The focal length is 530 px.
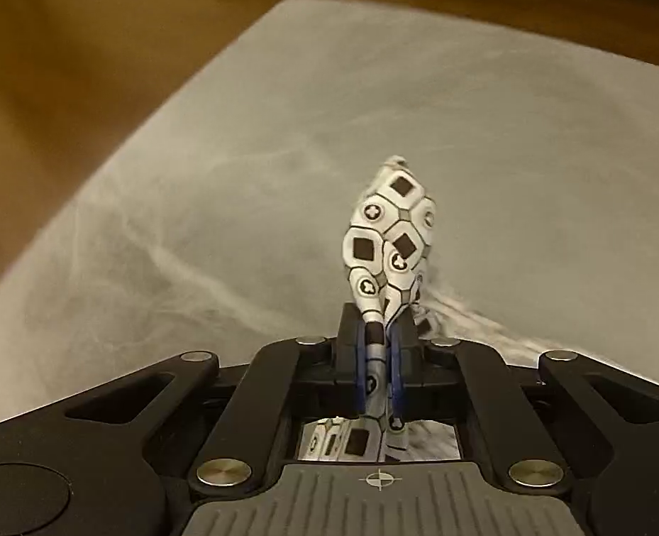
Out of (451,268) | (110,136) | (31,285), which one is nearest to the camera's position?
(451,268)

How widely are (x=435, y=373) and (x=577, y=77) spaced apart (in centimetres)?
38.7

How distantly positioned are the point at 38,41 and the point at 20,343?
8.067 feet

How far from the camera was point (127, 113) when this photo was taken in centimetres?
153.3

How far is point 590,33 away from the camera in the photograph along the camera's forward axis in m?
1.097

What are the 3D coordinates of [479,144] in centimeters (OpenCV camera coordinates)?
(11.1, -9.1, 37.7)

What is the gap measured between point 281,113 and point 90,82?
1625 millimetres

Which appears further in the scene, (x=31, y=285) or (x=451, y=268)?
(x=31, y=285)

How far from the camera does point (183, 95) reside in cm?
51.5

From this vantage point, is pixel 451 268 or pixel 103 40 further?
pixel 103 40

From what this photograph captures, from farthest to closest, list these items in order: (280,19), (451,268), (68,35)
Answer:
(68,35) > (280,19) > (451,268)

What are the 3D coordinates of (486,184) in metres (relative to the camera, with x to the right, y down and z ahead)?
(0.109, -0.057, 0.356)

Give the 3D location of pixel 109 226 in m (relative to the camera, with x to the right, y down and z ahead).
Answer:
(-0.194, -0.033, 0.438)

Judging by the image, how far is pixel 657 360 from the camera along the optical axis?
0.256 metres

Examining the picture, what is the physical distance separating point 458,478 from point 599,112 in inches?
15.19

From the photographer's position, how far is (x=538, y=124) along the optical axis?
37.2 centimetres

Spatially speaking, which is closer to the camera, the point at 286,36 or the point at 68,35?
the point at 286,36

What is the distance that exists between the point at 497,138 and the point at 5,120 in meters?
2.134

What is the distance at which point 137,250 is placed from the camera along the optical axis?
41.1 cm

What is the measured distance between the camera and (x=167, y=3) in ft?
6.292

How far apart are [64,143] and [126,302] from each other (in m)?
1.455

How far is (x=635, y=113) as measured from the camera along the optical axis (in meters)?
0.351

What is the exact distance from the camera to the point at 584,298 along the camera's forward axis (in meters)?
0.291
